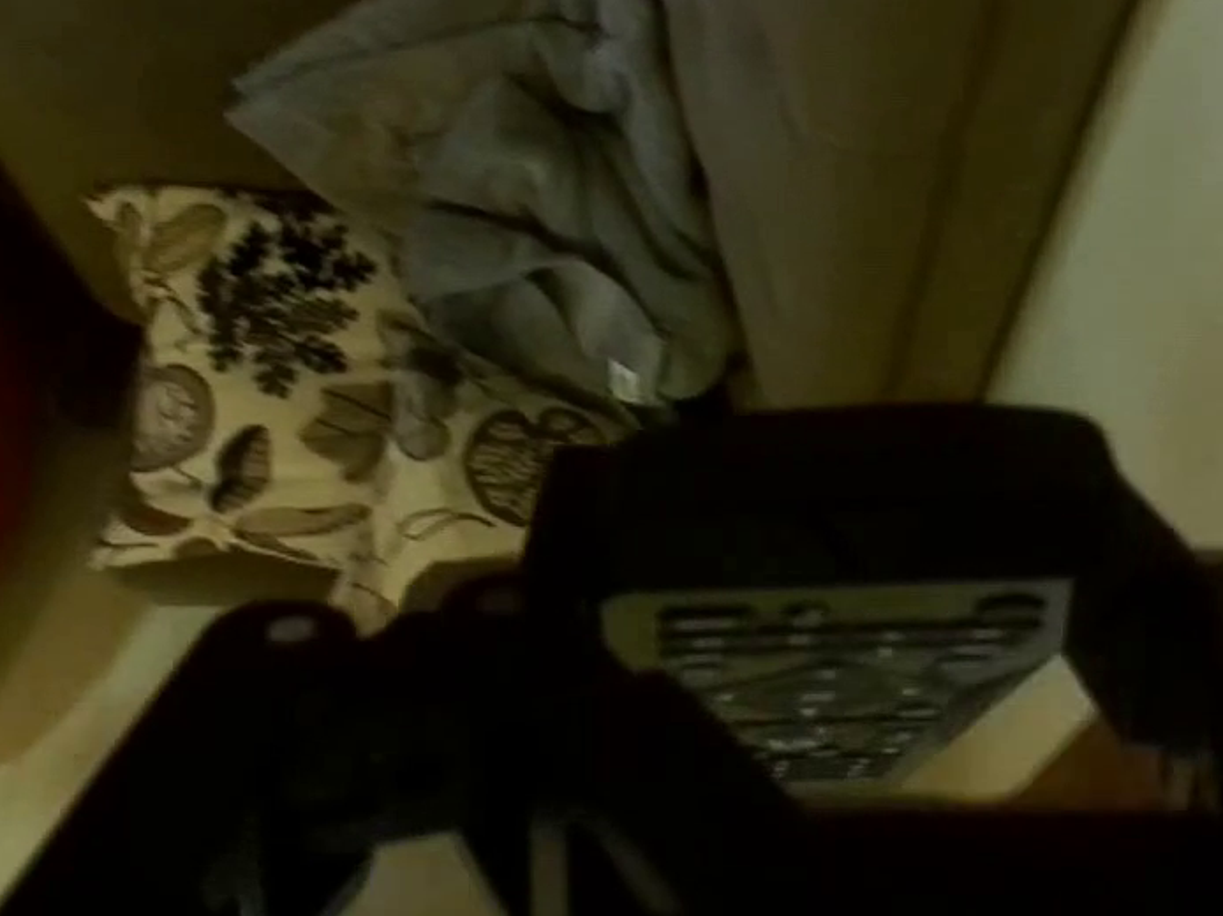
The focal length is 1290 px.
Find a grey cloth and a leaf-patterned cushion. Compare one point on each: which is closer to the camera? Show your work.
Grey cloth: pixel (467, 110), depth ≈ 100.6 cm
Leaf-patterned cushion: pixel (342, 448), depth ≈ 113.4 cm
Compare the depths: 100.6 < 113.4
Closer to the camera: grey cloth
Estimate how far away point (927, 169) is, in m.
0.707
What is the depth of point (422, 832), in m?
0.119
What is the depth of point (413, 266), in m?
1.060
